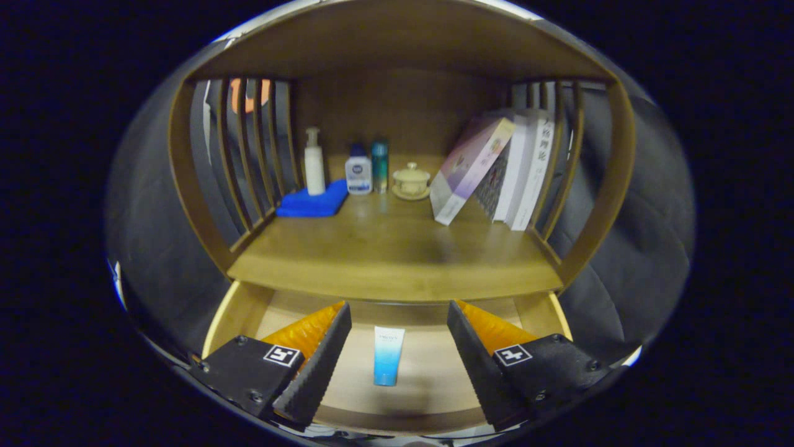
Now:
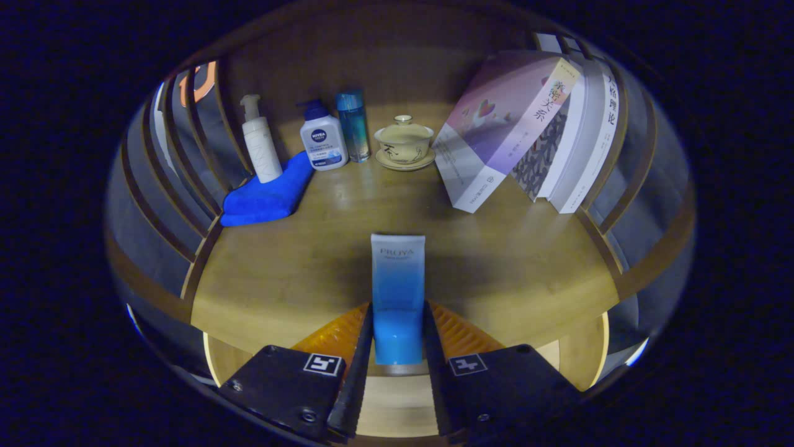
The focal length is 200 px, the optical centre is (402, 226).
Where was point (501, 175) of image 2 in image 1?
[463, 200]
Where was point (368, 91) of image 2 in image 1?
[392, 143]
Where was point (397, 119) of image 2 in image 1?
[408, 165]
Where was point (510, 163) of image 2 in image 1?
[467, 192]
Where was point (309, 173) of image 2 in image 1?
[345, 194]
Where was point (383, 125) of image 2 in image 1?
[398, 168]
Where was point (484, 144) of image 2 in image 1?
[454, 182]
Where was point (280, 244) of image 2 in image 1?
[323, 230]
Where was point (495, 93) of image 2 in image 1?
[466, 149]
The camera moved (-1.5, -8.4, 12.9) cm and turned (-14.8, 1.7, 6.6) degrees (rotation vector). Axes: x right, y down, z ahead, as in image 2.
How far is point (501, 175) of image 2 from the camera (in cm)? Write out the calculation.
Match in image 1: (463, 200)
Lens distortion: too large to triangulate
Depth ≈ 17.1 cm
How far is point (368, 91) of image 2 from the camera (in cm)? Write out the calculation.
Match in image 1: (392, 143)
Lens distortion: too large to triangulate
Depth ≈ 22.6 cm
